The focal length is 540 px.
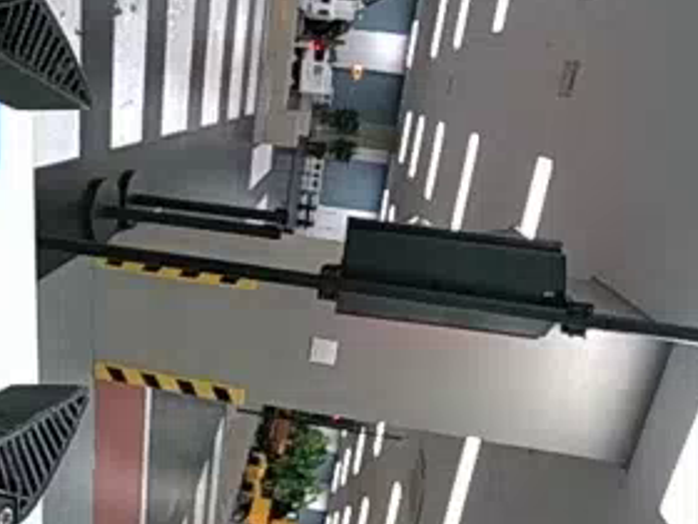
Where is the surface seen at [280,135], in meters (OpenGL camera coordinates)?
(-0.914, 1.657, -6.994)

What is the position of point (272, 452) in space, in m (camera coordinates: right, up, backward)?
(-1.269, -3.133, -8.833)

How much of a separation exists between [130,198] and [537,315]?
1895 millimetres

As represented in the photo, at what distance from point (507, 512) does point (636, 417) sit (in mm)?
1723

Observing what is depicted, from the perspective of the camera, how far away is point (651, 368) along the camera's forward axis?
2662 millimetres

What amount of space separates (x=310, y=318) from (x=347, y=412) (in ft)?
1.737

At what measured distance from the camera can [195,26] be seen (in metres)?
3.528

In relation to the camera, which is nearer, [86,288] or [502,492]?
[86,288]

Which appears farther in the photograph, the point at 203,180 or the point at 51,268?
the point at 203,180

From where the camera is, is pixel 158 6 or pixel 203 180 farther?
pixel 203 180

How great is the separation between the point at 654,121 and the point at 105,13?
279.7 centimetres

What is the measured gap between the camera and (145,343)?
2606 mm

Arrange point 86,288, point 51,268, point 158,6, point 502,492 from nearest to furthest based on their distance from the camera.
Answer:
point 51,268 < point 86,288 < point 158,6 < point 502,492

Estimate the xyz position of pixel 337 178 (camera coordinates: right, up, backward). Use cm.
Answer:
(-29.5, 191.7, -1238.2)

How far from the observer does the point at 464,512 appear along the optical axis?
4889 mm

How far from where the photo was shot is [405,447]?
6249 millimetres

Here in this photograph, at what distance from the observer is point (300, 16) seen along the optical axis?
29.105ft

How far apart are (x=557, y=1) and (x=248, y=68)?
2.946 metres

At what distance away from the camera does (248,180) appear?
668.8 cm

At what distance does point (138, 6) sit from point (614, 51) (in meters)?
2.893

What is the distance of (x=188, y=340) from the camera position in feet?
8.540

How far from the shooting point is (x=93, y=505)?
116.51 inches

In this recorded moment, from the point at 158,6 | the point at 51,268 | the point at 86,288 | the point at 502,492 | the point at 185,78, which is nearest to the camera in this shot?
the point at 51,268
